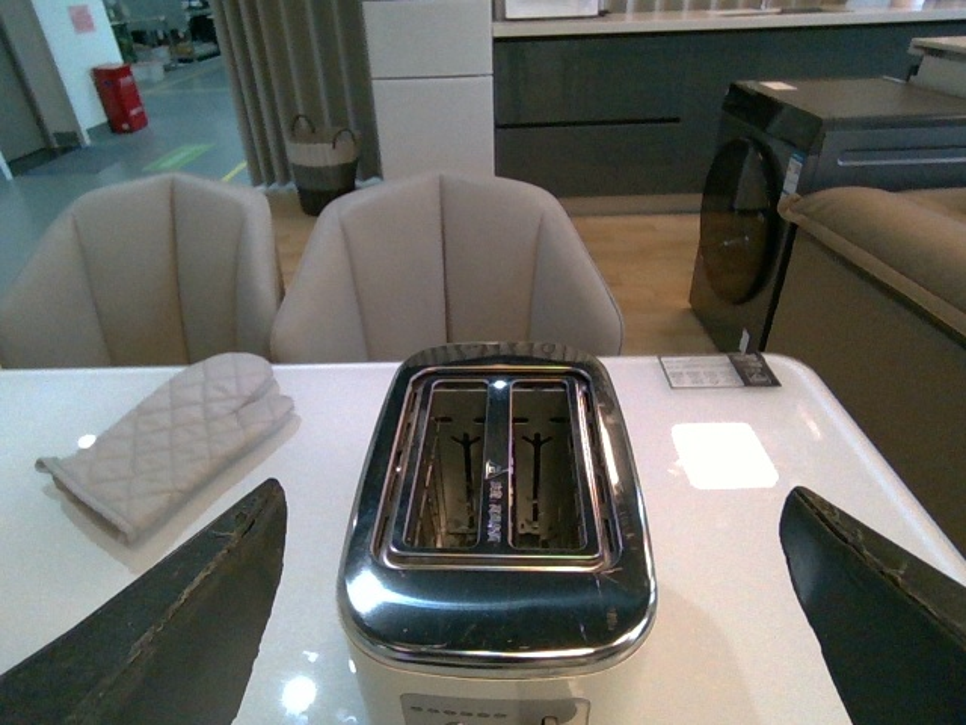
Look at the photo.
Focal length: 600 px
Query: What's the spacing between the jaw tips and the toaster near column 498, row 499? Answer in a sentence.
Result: The toaster near column 498, row 499 lies roughly 228 mm from the fingertips.
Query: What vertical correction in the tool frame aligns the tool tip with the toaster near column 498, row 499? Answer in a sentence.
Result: The up/down move of the end effector in its own frame that lines it up with the toaster near column 498, row 499 is 153 mm down.
